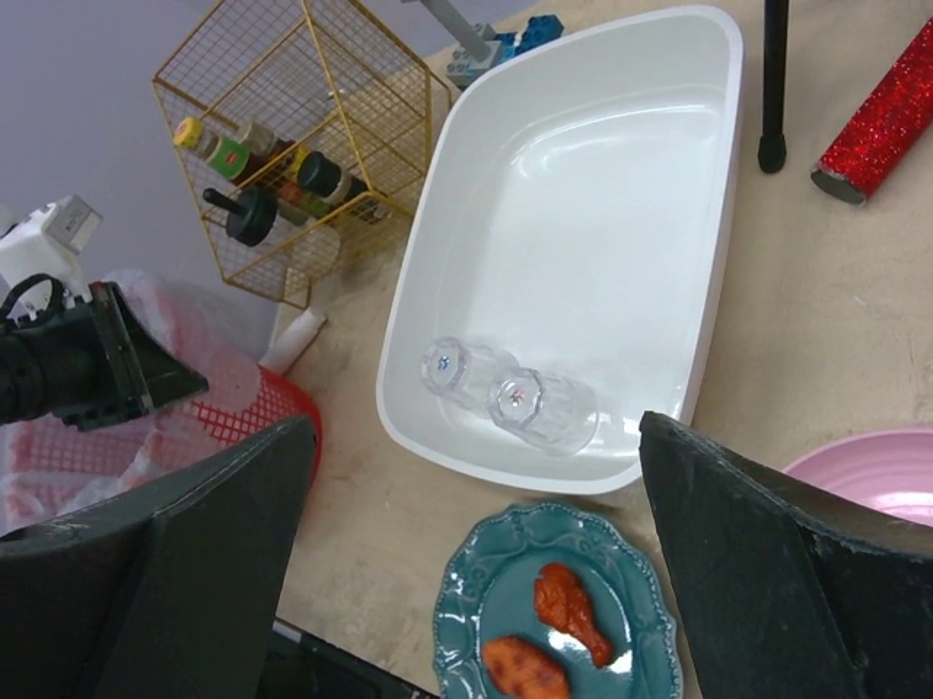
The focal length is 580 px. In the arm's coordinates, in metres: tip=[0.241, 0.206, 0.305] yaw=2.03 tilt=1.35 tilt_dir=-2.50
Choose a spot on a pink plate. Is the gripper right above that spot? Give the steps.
Pink plate: pixel (876, 469)
Where the gripper would land: (773, 530)
Offset right in the image ≈ 0.063 m
Offset up in the image ≈ 0.028 m
Image right, in the arm's axes = (cos(yaw), sin(yaw)) = (cos(2.03), sin(2.03)) = (-0.443, 0.896)
Image up, in the arm's axes = (-sin(yaw), cos(yaw)) = (-0.896, -0.443)
Move = offset right × image right + offset up × image up = 0.063 × (-0.443, 0.896) + 0.028 × (-0.896, -0.443) = (-0.053, 0.044) m
Target = tip + move = (0.241, 0.206) + (-0.053, 0.044) = (0.188, 0.250) m
Length of the move = √((-0.053)² + 0.044²) = 0.069 m
Lined up (within 0.02 m)? 0.069 ≥ 0.02, so no
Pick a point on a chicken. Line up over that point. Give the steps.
Chicken: pixel (561, 603)
Where the gripper would land: (773, 530)
Offset right in the image ≈ -0.134 m
Offset up in the image ≈ -0.041 m
Image right, in the arm's axes = (cos(yaw), sin(yaw)) = (cos(2.03), sin(2.03)) = (-0.443, 0.896)
Image up, in the arm's axes = (-sin(yaw), cos(yaw)) = (-0.896, -0.443)
Move = offset right × image right + offset up × image up = -0.134 × (-0.443, 0.896) + (-0.041) × (-0.896, -0.443) = (0.096, -0.102) m
Target = tip + move = (0.241, 0.206) + (0.096, -0.102) = (0.337, 0.104) m
Length of the move = √(0.096² + (-0.102)²) = 0.140 m
Lined up already (within 0.02 m)? 0.140 ≥ 0.02, so no
